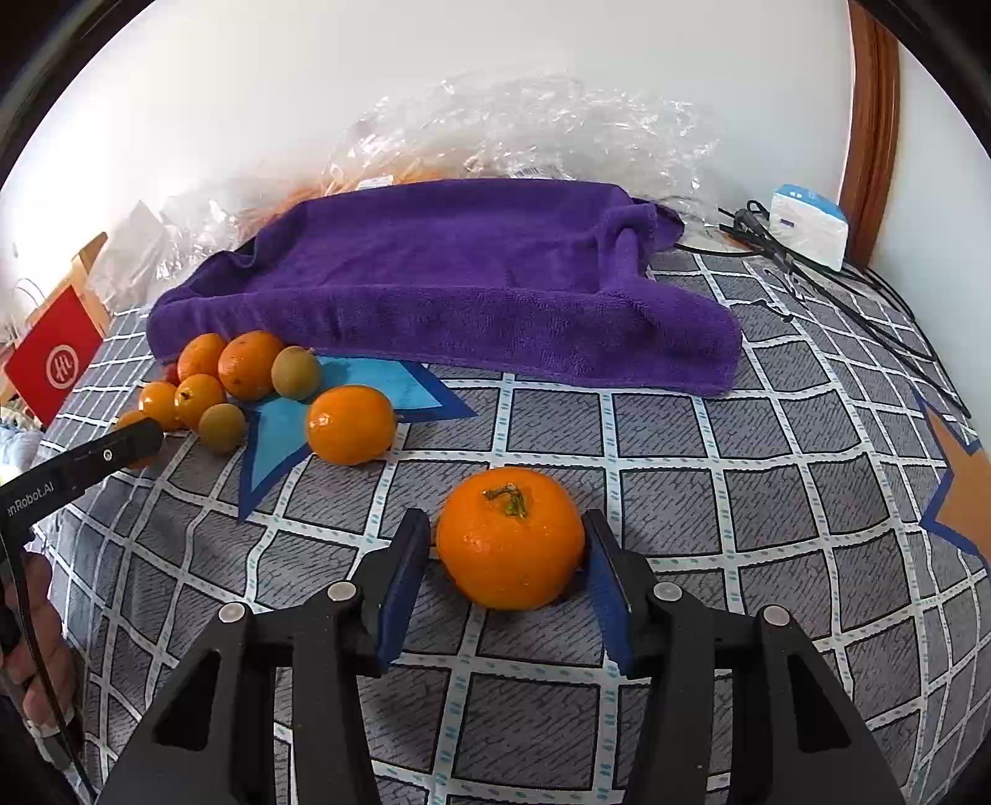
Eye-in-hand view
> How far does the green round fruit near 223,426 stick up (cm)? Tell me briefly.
The green round fruit near 223,426 stands 1.9 centimeters high.
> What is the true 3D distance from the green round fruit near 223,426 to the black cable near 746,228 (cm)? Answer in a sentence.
As the crow flies, the green round fruit near 223,426 to the black cable near 746,228 is 44.1 centimeters.
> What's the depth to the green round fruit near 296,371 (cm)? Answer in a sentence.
The green round fruit near 296,371 lies at roughly 16.1 centimeters from the camera.
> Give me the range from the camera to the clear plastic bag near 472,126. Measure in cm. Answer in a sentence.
The camera is separated from the clear plastic bag near 472,126 by 33.6 centimeters.
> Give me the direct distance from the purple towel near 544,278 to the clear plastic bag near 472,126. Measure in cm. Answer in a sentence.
The 3D distance between the purple towel near 544,278 and the clear plastic bag near 472,126 comes to 28.1 centimeters.
